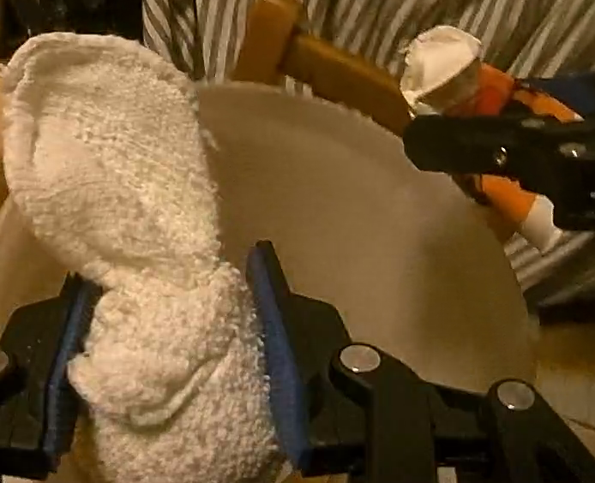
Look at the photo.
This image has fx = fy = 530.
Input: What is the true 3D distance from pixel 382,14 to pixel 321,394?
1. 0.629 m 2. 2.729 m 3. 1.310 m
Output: 1. 0.629 m
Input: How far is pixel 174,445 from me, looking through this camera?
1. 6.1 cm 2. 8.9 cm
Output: 2. 8.9 cm
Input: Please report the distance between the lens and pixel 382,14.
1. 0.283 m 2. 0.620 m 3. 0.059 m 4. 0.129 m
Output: 2. 0.620 m
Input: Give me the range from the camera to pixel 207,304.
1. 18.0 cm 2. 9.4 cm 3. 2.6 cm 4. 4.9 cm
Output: 2. 9.4 cm
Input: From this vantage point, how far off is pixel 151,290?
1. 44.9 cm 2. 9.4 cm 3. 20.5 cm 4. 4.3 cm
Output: 2. 9.4 cm
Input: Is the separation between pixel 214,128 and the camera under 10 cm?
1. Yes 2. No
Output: 2. No
